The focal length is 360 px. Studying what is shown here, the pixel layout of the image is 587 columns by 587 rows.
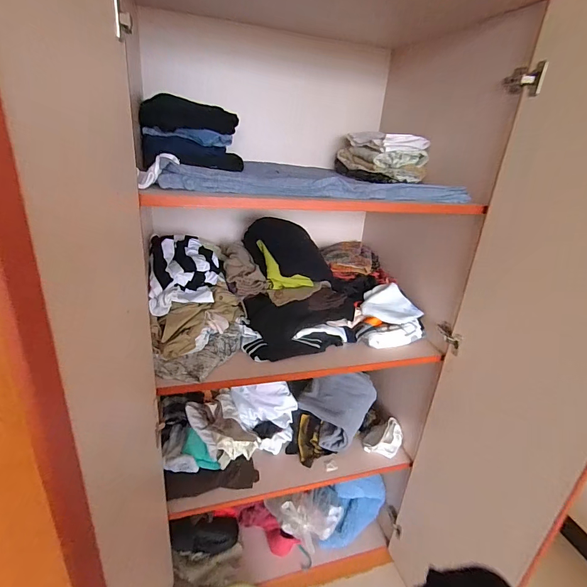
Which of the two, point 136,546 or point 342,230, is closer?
point 136,546

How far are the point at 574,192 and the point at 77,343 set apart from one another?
97.6cm

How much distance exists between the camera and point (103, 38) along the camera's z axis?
47.9 centimetres

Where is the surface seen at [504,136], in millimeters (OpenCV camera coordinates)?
(487, -361, 834)

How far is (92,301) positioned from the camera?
24.98 inches

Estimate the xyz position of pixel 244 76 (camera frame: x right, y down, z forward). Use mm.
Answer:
(-177, -787, 1316)

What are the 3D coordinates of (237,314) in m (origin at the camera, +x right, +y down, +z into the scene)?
(-0.164, 0.061, 1.054)

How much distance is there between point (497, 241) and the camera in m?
0.868

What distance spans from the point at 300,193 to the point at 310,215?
32.67 inches

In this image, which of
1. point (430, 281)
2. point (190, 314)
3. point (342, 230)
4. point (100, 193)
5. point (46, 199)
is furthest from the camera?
point (342, 230)

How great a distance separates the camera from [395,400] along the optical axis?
4.474ft

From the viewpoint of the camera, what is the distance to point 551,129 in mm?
744

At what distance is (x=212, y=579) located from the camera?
1.301 metres

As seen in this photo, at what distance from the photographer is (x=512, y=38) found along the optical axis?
94.1cm

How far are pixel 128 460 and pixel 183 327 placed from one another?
31.5 centimetres

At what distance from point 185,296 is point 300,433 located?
67.7 centimetres

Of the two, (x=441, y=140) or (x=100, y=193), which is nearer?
(x=100, y=193)

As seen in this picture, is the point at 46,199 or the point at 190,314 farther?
the point at 190,314

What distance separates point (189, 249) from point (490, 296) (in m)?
0.848

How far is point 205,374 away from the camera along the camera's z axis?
88.2cm

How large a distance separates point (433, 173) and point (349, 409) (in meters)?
0.862

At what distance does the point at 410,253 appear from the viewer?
49.44 inches

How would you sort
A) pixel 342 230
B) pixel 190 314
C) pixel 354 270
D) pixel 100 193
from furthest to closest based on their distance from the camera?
pixel 342 230
pixel 354 270
pixel 190 314
pixel 100 193
